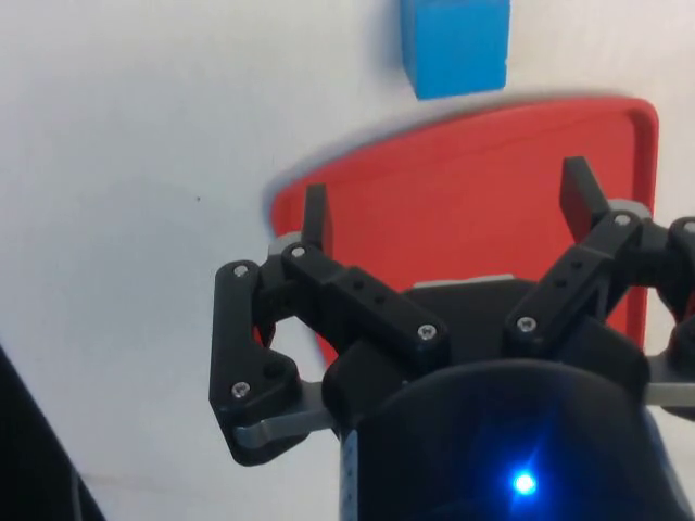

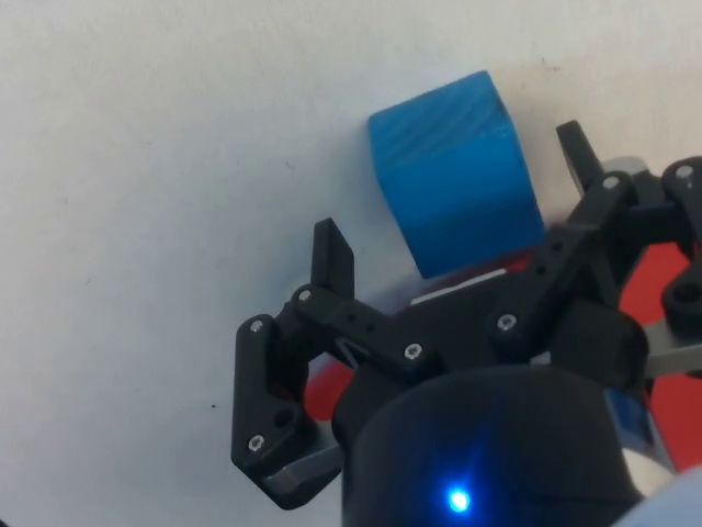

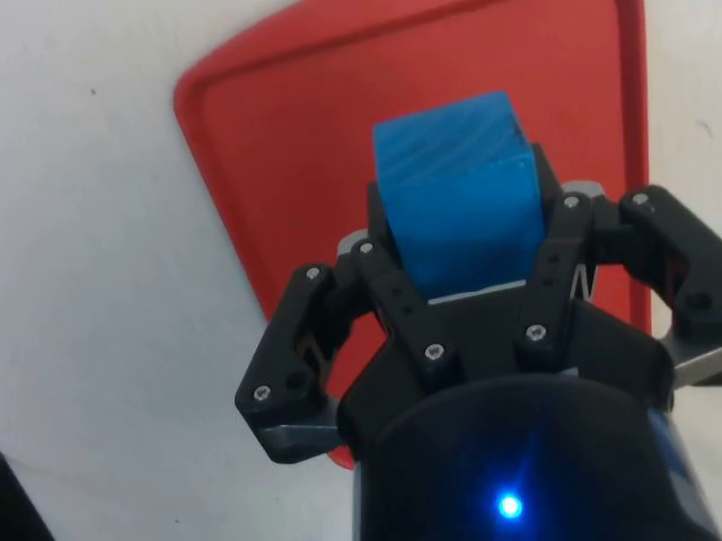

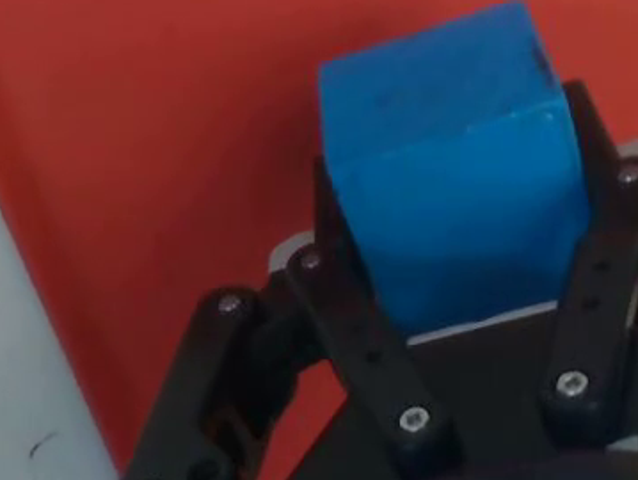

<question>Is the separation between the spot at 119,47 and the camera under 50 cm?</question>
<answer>yes</answer>
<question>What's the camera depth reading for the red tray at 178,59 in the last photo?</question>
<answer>approximately 30.8 cm</answer>
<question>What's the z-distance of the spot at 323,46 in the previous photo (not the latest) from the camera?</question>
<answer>approximately 36.8 cm</answer>
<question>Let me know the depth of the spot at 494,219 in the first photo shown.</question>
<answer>approximately 47.4 cm</answer>
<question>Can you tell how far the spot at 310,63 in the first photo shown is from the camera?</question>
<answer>approximately 39.3 cm</answer>
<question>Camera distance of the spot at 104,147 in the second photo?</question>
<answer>approximately 27.4 cm</answer>
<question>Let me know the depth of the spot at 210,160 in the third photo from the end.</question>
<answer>approximately 27.7 cm</answer>
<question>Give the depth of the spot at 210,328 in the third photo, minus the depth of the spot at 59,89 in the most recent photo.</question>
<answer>18.5 cm</answer>
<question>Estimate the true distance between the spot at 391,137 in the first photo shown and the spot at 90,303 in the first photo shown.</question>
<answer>approximately 25.6 cm</answer>
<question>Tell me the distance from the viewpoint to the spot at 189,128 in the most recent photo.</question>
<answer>approximately 31.9 cm</answer>
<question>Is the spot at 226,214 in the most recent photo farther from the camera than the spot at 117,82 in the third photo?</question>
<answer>no</answer>
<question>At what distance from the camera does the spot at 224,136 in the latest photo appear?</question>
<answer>approximately 32.1 cm</answer>
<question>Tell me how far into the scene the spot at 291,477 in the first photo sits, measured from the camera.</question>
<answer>approximately 65.7 cm</answer>
